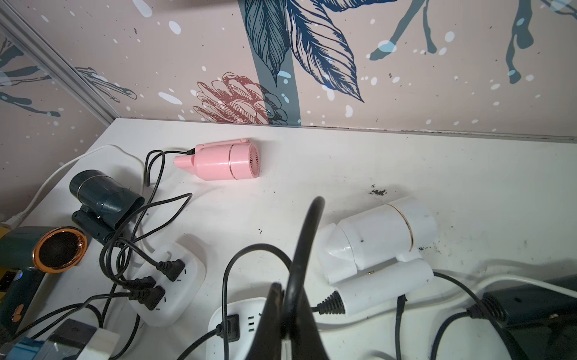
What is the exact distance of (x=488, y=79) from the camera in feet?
1.13

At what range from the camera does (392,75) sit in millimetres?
379

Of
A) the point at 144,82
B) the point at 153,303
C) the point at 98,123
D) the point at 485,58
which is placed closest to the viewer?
the point at 153,303

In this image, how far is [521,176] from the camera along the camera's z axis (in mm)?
336

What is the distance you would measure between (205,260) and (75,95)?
63.1 centimetres

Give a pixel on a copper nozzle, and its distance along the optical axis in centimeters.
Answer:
[59, 249], 37.0 centimeters

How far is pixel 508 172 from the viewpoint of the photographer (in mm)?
345

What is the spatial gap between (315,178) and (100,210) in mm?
417

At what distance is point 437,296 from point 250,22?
50.2 cm

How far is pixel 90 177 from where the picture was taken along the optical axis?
413mm

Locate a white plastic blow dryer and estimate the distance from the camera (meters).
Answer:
[374,240], 0.275 meters

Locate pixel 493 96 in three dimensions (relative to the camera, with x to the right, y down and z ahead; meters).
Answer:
(0.368, -0.136, 0.360)

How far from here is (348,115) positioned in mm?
461

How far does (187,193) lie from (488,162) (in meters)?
0.57

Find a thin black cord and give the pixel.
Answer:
[278,248]

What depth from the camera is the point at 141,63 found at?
49.4 cm

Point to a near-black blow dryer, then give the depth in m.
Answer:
(102,196), 0.390 m

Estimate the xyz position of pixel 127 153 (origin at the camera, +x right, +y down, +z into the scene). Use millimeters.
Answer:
(-423, -61, 535)

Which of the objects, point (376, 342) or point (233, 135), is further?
point (233, 135)

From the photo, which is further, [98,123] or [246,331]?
[98,123]

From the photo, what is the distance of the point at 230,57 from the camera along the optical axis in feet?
1.41
